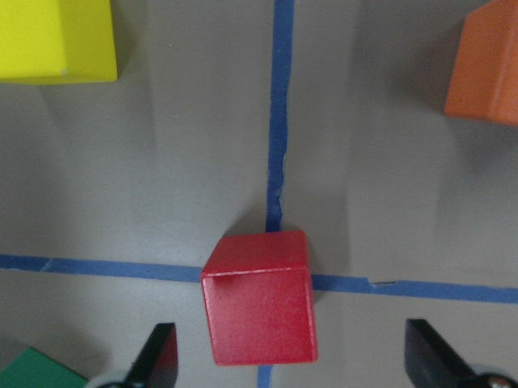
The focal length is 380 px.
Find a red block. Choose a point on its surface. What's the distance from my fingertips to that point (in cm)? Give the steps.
Where the fingertips would meet: pixel (288, 329), depth ≈ 16.0 cm
Red block: pixel (256, 276), depth ≈ 16.7 cm
Forward = object depth - fingertip depth = 16.7 - 16.0 = 0.7 cm
Right of the fingertips ≈ -1.4 cm
Down from the fingertips ≈ -2.1 cm
Straight-line distance = √(forward² + right² + down²) = √(0.7² + (-1.4)² + (-2.1)²) = 2.6 cm
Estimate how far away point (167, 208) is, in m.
0.21
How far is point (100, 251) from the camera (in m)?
0.22
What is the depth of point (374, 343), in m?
0.22
